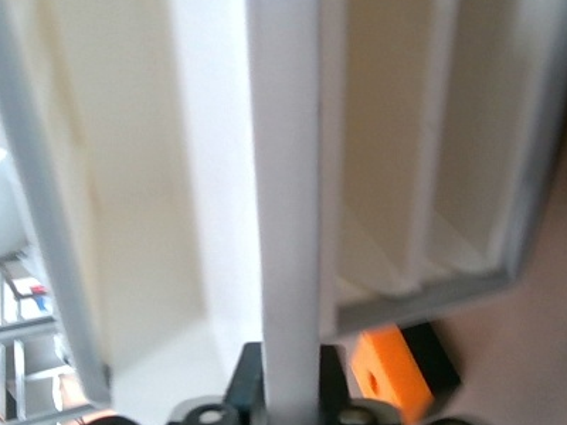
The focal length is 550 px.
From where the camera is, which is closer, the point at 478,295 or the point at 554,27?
the point at 554,27

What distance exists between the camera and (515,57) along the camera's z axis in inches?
12.20

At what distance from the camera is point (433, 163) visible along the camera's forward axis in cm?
30.4

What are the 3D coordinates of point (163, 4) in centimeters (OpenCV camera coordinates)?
(-6.3, -11.0, 29.1)

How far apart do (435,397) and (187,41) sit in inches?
14.53

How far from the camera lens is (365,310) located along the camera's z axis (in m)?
0.354

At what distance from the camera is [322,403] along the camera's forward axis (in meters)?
0.130

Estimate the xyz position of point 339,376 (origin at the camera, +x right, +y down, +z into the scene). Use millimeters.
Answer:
(15, 42, 143)

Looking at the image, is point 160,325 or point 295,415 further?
point 160,325

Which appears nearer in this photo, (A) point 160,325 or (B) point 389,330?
(A) point 160,325

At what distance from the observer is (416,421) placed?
49.7cm

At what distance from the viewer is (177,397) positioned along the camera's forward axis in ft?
1.009

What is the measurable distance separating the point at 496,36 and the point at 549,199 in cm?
10.8

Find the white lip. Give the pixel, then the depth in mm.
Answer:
(291,269), 112 mm

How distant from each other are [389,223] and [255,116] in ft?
0.836

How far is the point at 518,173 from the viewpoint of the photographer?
0.332 metres

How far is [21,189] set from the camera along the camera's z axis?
0.240 metres

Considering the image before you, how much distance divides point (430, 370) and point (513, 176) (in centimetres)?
22.7
